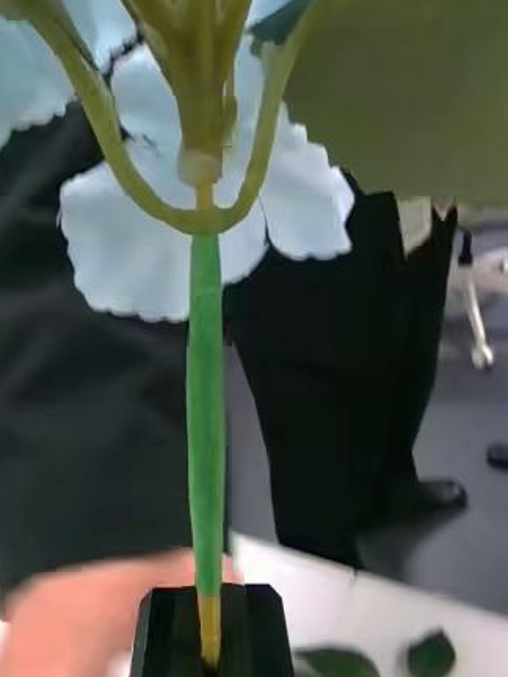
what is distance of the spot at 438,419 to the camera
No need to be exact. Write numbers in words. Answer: six feet
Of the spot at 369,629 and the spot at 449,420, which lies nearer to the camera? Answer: the spot at 369,629
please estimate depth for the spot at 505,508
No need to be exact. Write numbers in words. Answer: five feet
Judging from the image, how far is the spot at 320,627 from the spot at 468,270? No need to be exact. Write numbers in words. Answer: six feet
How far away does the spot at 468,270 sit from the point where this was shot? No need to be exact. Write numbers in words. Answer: seven feet
